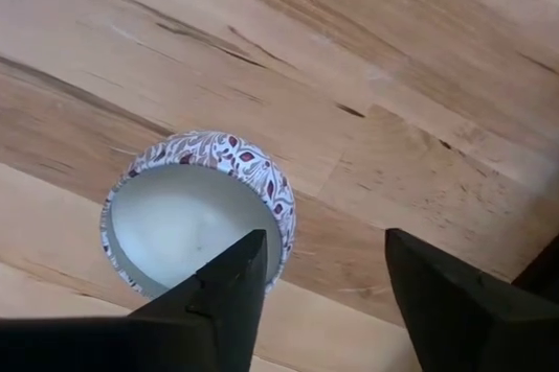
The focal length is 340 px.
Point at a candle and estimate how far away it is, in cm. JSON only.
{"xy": [186, 210], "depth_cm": 11.0}
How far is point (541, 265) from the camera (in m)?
0.146
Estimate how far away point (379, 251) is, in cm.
15.2
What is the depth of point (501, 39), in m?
0.116
